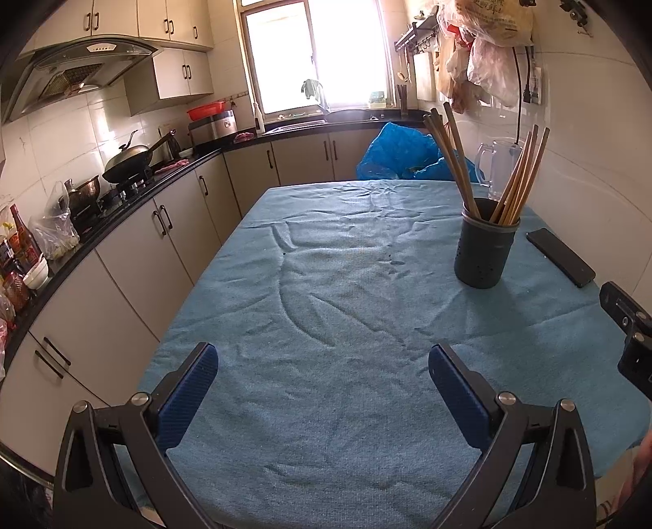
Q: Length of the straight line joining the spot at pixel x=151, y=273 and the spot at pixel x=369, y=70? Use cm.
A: 208.8cm
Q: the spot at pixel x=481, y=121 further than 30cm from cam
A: Yep
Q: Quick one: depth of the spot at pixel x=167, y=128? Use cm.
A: 147.2cm
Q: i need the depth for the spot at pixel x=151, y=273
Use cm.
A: 90.1cm
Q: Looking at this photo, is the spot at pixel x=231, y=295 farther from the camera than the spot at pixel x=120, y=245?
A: Nope
